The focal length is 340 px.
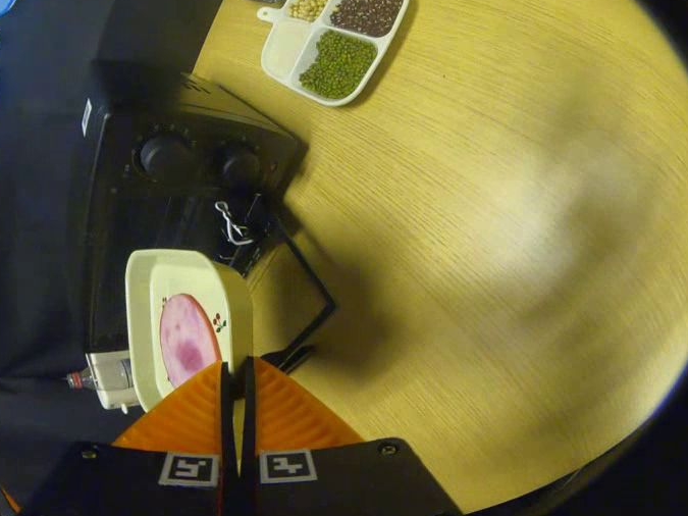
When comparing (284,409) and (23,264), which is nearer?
(284,409)

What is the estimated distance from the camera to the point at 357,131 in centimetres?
26.2

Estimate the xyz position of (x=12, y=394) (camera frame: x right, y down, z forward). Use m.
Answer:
(-0.839, 0.491, 0.471)

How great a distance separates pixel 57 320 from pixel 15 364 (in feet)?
0.755

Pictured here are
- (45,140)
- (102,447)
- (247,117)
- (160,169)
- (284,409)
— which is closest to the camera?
(102,447)

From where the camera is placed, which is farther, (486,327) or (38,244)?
(38,244)

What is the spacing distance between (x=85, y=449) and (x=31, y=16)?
561 millimetres

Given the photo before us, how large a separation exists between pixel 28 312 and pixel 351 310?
0.735 meters

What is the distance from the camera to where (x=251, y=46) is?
32.5 centimetres

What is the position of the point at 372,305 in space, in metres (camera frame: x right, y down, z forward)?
(0.026, 0.046, 0.281)

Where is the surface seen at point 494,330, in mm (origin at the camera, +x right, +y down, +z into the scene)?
(113, 59, 212)

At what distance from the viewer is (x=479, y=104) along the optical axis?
0.193 meters

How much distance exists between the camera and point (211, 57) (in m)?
0.384

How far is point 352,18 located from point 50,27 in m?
0.424

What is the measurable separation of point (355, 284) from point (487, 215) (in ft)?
0.441

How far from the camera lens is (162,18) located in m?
0.308

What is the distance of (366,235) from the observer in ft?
0.906

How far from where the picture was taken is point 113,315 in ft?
1.000

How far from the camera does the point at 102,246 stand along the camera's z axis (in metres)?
0.219

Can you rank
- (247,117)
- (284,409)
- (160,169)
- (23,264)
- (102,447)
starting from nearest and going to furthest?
(102,447)
(284,409)
(160,169)
(247,117)
(23,264)

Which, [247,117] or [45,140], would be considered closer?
[247,117]

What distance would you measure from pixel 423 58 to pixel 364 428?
0.376m

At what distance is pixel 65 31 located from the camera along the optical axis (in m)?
0.220
